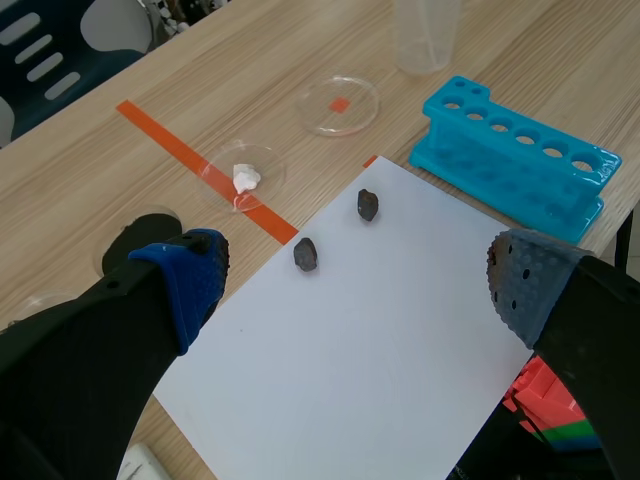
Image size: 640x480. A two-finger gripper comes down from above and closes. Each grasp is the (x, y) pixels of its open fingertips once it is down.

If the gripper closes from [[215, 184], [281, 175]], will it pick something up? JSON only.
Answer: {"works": true}

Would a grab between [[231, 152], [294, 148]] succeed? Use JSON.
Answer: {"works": false, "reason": "misses"}

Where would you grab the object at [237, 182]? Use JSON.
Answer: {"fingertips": [[226, 184], [270, 175]]}

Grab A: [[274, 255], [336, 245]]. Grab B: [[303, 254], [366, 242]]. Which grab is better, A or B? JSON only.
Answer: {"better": "A", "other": "finger_hits_object"}

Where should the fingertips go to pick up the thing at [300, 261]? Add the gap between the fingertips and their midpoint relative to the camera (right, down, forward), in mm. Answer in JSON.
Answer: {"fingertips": [[283, 260], [329, 255]], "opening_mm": 41, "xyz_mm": [-15, 9, 345]}

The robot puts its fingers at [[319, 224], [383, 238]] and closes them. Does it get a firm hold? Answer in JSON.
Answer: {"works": false, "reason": "misses"}

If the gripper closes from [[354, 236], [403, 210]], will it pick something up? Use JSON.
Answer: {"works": false, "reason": "misses"}

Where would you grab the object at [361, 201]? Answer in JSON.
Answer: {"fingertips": [[346, 206], [389, 214]]}

